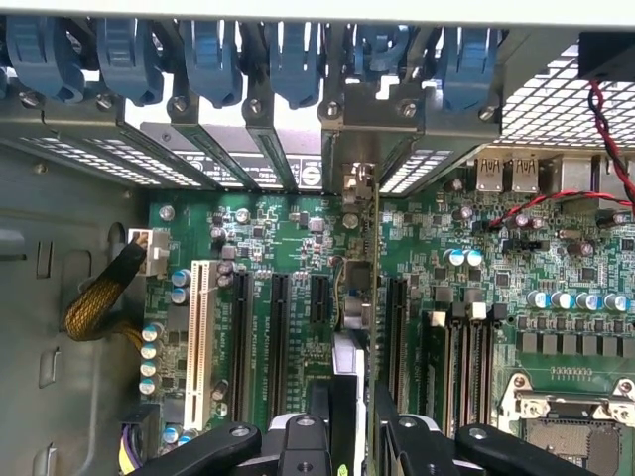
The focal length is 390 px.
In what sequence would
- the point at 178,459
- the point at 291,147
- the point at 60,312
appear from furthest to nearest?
the point at 60,312 > the point at 291,147 > the point at 178,459

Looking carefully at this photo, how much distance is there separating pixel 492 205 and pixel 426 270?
0.165ft

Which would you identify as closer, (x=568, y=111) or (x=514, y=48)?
(x=514, y=48)

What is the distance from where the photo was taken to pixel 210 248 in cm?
21.4

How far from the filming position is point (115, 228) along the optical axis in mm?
196

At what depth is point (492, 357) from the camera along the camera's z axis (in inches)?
8.07

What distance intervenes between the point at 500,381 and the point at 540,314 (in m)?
0.042

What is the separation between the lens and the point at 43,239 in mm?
146

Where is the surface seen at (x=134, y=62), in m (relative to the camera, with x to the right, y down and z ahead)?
(-0.043, -0.042, 0.091)

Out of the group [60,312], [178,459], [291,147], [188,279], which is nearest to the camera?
[178,459]

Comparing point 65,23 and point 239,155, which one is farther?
point 239,155

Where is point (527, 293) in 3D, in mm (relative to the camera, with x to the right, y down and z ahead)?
(114, 27, 209)

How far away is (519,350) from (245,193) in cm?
17.1

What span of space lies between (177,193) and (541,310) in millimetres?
208

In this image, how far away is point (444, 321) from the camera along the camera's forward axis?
0.651ft

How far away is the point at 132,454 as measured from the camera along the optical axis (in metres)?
0.178

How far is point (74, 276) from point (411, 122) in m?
0.151

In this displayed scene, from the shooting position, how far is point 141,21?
9.0cm

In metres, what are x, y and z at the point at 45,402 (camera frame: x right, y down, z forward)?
(-0.106, 0.062, 0.151)

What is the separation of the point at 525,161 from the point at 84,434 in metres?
0.248

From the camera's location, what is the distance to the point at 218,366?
0.690 ft

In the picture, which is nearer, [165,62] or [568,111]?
[165,62]

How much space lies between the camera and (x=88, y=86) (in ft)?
0.339
